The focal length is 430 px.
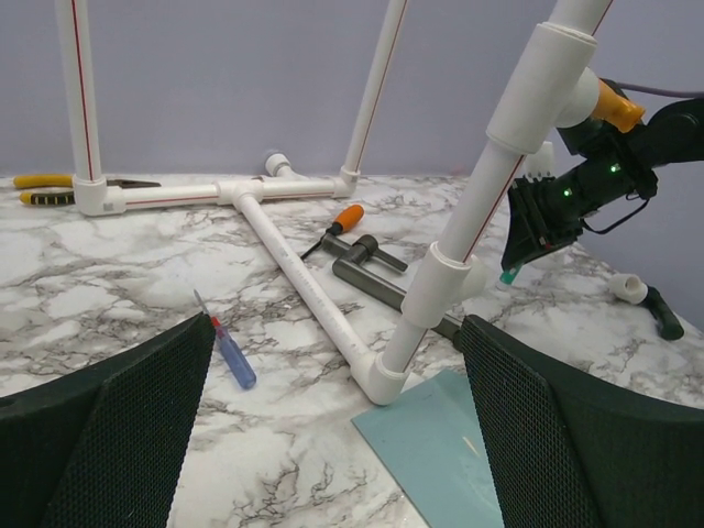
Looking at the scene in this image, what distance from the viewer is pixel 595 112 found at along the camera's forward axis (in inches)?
11.82

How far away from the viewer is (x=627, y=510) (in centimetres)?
6.5

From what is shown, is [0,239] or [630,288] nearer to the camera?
[0,239]

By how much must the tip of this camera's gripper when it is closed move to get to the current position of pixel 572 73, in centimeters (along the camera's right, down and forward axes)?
(12.2, -12.3, 7.8)

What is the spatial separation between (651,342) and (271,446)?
57.9 centimetres

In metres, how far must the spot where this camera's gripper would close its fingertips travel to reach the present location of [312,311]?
0.324

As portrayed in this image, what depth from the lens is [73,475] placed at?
0.074 meters

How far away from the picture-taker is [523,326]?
1.878 feet

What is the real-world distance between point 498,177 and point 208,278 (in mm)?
341

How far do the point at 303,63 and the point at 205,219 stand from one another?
280 mm

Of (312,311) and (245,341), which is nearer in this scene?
(245,341)

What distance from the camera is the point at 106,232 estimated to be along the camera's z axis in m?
0.498

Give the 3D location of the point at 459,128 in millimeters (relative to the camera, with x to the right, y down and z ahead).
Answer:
(218, -297, 904)

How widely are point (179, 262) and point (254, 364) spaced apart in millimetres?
168

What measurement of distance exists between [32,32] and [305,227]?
37.8 centimetres

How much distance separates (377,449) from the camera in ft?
1.209

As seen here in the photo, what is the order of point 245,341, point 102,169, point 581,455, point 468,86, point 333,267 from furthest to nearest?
point 468,86 → point 102,169 → point 333,267 → point 245,341 → point 581,455

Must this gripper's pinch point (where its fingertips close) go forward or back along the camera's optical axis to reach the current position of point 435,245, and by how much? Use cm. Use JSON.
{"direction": "forward", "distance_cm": 16.4}

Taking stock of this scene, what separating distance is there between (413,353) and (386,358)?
0.024 metres

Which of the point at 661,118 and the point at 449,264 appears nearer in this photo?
the point at 449,264

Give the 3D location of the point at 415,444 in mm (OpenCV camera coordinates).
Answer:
(53, 156, 382)

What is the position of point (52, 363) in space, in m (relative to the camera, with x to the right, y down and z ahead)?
(-0.250, 0.077, 0.351)

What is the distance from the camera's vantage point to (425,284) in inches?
12.43

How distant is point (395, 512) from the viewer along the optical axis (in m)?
0.330

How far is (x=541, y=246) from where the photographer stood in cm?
53.6

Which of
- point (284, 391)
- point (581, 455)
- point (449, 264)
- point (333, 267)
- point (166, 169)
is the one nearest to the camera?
point (581, 455)

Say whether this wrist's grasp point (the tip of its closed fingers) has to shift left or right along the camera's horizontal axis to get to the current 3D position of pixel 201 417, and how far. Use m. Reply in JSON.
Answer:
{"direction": "left", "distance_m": 0.119}
